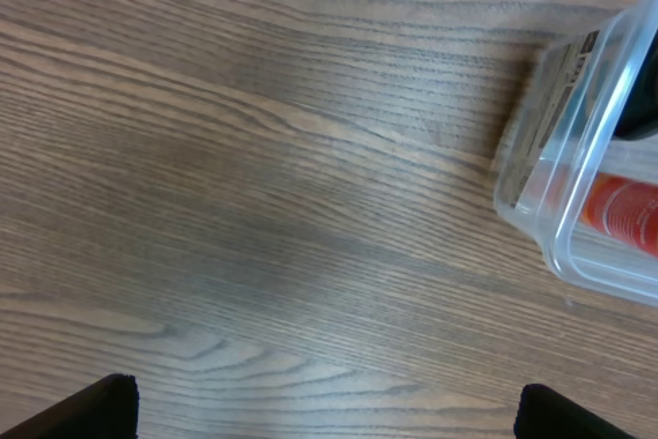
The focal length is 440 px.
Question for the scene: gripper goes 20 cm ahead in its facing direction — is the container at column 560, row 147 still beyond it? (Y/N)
N
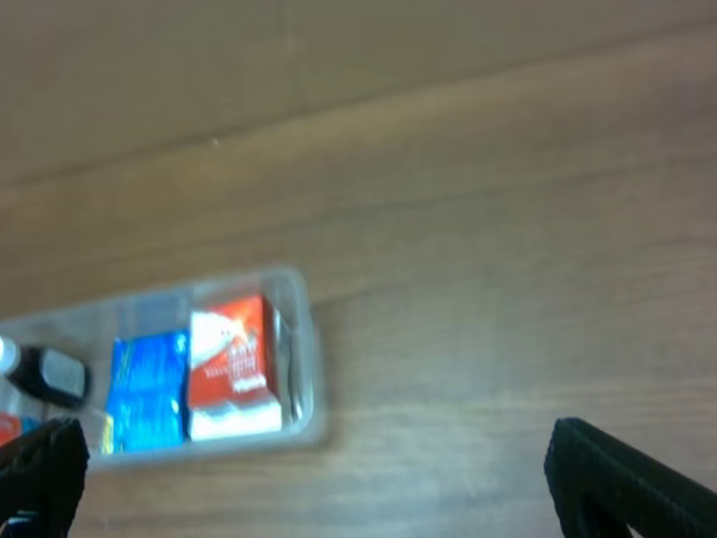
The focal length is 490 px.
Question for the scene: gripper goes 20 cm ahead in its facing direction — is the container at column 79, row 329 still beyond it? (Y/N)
Y
